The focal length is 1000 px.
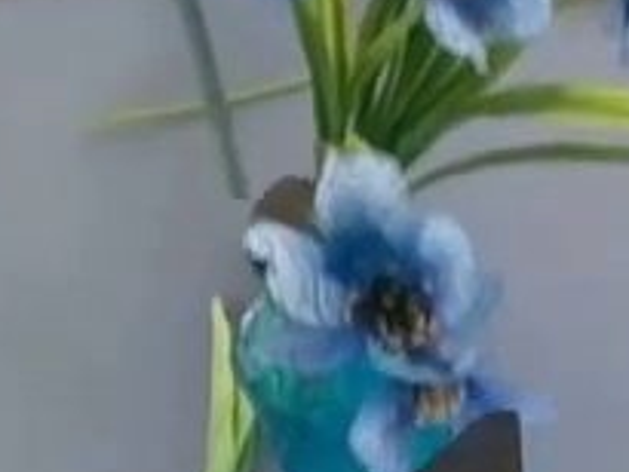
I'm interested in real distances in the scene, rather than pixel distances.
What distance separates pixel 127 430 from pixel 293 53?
0.247 metres

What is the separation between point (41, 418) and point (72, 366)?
0.026 meters

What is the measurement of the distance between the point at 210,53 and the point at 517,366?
0.275 m

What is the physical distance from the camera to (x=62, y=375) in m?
0.439

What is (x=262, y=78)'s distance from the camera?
1.839 feet

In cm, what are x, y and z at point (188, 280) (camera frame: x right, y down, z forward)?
(-5.3, 2.0, 46.4)

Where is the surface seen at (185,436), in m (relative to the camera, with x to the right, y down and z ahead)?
(-0.048, 0.079, 0.405)

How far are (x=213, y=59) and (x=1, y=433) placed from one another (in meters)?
0.243

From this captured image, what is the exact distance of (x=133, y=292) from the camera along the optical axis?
1.524ft

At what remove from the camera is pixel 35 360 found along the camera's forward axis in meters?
0.448

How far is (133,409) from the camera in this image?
41.9 centimetres

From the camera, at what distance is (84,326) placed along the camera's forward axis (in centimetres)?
45.7

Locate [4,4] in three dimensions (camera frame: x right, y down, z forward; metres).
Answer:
(-0.180, -0.138, 0.656)

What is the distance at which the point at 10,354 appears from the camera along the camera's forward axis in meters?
0.453

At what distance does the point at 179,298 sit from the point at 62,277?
59 mm

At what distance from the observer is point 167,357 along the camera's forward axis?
0.435 m

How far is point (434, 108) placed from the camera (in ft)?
0.766
